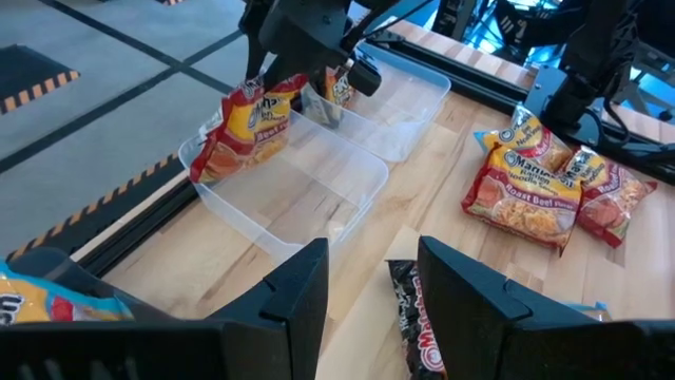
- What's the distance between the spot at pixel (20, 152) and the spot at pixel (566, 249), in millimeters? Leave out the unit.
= 1971
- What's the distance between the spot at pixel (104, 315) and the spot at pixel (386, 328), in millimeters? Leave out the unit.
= 255
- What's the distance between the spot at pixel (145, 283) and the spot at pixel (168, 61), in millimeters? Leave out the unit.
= 2032
